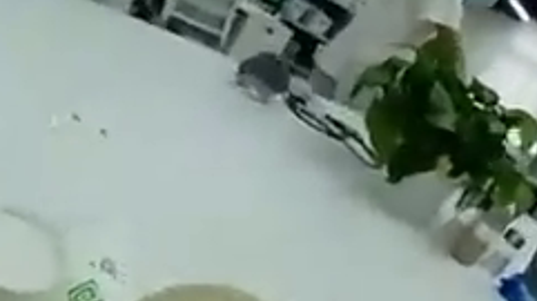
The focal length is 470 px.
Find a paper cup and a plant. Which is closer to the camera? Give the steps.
Paper cup: at (3, 270), depth ~ 15.6 cm
Plant: at (433, 119), depth ~ 72.7 cm
Depths: 15.6 < 72.7
Closer: paper cup
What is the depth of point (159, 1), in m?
3.034
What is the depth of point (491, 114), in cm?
76.5
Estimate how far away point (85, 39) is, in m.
0.717
